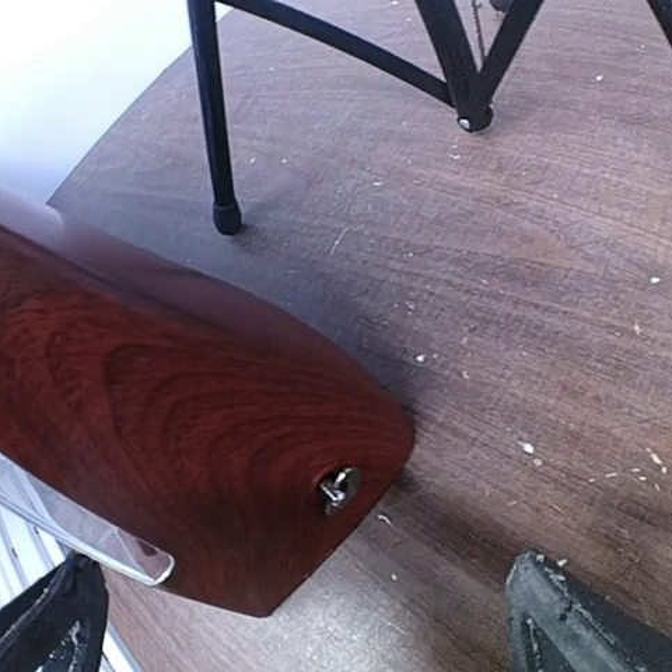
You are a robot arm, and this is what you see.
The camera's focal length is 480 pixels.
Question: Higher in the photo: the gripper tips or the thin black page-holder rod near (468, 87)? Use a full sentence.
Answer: In the photo, the thin black page-holder rod near (468, 87) appears higher than the gripper tips.

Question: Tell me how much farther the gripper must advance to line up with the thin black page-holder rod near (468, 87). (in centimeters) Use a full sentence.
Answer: In the gripper's forward direction, the gap from the tips to the thin black page-holder rod near (468, 87) measures 18.4 centimetres.

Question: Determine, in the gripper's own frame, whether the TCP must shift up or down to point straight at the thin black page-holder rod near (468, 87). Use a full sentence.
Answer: In the gripper's own frame, pointing straight at the thin black page-holder rod near (468, 87) requires the gripper to move up.

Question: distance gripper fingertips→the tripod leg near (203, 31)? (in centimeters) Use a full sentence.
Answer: From the fingertips, the distance to the tripod leg near (203, 31) comes to 22.4 centimetres.

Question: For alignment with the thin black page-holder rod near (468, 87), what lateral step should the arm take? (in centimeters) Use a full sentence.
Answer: The TCP must translate sideways to align with the thin black page-holder rod near (468, 87), by 8.7 centimetres to the right.

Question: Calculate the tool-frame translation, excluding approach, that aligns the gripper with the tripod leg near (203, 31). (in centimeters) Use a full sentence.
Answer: The in-plane displacement from the gripper axis to the tripod leg near (203, 31) amounts to 4.6 centimetres to the left and 14.1 centimetres up.

